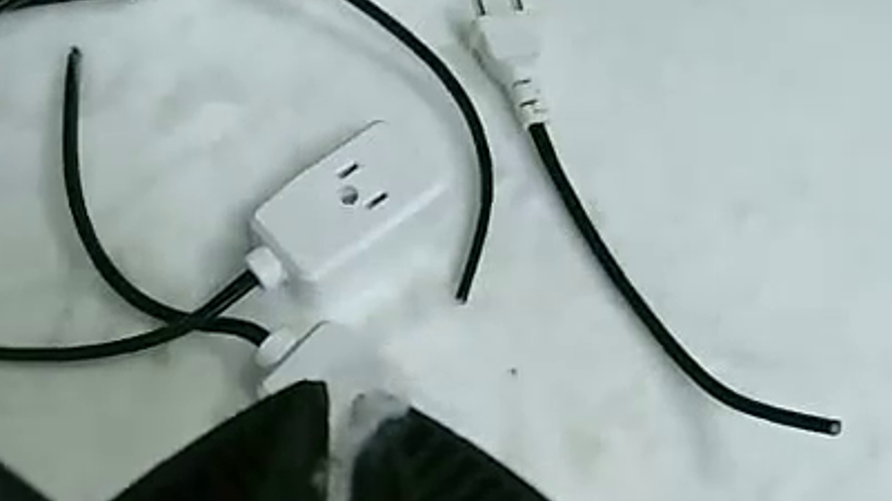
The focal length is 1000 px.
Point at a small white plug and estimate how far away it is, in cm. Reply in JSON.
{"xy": [503, 34], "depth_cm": 30.9}
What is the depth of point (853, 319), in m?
0.28
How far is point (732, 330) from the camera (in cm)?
27.9
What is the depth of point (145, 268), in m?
0.27
